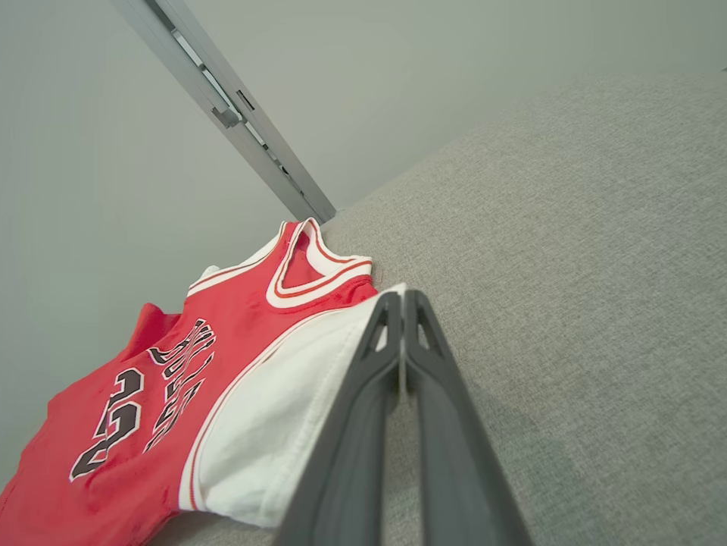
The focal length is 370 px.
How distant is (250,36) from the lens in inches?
21.42

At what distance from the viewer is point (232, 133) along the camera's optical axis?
0.612 meters

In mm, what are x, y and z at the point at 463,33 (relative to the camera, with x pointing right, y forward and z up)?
(158, 568, 376)

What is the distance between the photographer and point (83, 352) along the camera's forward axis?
2.589 feet

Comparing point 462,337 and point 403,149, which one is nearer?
point 462,337

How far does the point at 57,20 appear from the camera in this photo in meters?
0.504

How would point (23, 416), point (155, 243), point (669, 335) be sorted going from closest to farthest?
point (669, 335), point (155, 243), point (23, 416)

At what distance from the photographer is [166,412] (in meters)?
0.262

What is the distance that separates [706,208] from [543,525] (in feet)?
0.553

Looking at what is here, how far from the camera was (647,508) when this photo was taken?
0.112 m

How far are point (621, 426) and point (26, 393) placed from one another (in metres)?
1.088

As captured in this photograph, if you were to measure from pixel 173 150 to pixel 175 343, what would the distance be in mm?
407

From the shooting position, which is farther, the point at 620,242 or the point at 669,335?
the point at 620,242

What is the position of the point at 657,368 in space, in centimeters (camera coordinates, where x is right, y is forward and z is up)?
(11.5, 13.7, -3.8)

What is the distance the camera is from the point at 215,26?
533mm

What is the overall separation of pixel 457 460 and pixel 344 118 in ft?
2.069

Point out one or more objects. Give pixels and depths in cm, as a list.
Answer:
- garment (132, 394): 30.0 cm

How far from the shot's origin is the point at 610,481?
12.2 centimetres
